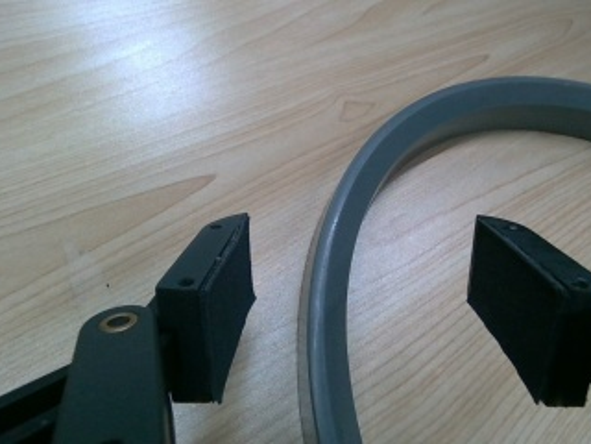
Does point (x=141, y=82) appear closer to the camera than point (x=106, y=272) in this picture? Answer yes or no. No
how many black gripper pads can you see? two
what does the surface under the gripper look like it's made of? wood or wood-effect laminate
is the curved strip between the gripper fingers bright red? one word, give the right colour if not grey
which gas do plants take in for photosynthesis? carbon dioxide
